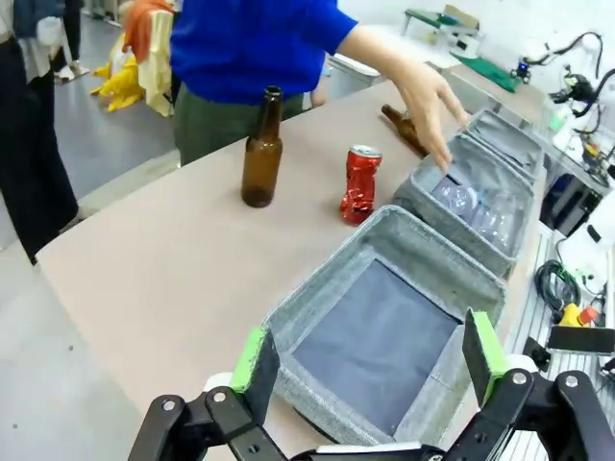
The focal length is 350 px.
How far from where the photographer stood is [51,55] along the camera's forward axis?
73.1 centimetres

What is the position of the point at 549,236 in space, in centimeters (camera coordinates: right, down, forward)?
(77.8, 0.3, 93.7)

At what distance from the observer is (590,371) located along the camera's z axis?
0.613m

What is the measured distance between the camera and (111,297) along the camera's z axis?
393 mm

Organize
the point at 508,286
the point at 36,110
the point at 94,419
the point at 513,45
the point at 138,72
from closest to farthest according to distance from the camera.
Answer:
the point at 508,286
the point at 36,110
the point at 94,419
the point at 138,72
the point at 513,45

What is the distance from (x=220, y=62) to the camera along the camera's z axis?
24.00 inches

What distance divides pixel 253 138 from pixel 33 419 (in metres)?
1.265

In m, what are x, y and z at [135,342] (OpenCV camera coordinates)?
(-0.202, 0.126, 0.365)

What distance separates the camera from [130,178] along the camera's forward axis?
1.718m

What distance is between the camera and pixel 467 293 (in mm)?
464

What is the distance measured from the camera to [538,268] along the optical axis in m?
0.804

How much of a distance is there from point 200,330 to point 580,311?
866 millimetres

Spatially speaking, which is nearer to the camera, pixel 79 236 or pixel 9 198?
pixel 79 236

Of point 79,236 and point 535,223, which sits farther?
point 535,223

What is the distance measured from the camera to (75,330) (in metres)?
1.119

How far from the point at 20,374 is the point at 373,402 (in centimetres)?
133.6

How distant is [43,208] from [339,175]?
1.145 metres

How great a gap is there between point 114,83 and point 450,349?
2384mm

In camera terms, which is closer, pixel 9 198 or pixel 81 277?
pixel 81 277

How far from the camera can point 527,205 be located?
2.029 feet

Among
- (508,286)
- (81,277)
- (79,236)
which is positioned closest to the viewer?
(81,277)

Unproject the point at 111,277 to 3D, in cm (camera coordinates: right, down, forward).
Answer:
(-25.9, 5.5, 41.1)

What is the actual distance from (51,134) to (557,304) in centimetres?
165.5
